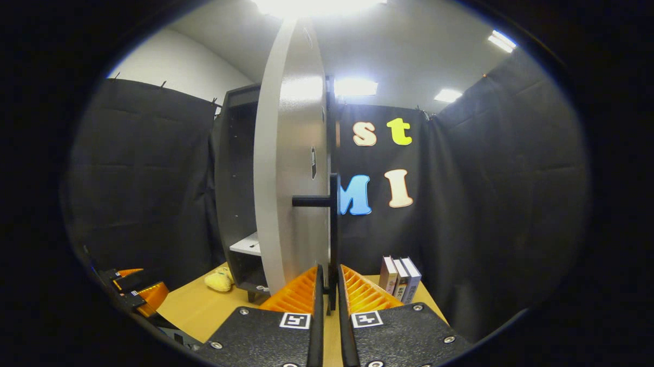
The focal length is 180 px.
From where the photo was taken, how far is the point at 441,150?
360mm

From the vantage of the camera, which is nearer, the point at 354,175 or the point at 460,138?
the point at 460,138

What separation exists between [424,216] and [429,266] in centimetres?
14.8

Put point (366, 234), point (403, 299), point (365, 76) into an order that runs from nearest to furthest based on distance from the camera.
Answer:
point (403, 299)
point (366, 234)
point (365, 76)

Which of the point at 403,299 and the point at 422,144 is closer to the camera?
the point at 403,299

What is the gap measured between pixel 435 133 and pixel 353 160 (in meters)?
0.248

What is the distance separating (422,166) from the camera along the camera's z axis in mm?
408

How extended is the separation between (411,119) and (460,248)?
0.417m

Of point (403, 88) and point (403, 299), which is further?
point (403, 88)

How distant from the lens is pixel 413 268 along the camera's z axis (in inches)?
6.89

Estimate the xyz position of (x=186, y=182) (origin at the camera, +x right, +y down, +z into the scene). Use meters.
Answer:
(-0.359, -0.007, 0.336)

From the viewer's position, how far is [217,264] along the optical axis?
0.389 meters

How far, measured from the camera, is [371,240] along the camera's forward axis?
388 mm

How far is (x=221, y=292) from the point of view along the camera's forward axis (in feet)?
0.694

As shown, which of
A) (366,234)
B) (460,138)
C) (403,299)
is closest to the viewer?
(403,299)

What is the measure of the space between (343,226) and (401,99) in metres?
1.003

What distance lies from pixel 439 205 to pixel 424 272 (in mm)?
199

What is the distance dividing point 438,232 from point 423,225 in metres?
0.050

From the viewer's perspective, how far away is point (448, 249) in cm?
28.8

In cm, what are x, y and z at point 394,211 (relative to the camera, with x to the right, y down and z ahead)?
(16.5, 7.6, 39.5)

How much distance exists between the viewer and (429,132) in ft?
1.346

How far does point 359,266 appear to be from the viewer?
14.93 inches

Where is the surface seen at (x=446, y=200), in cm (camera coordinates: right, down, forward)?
(27.3, 4.1, 32.5)
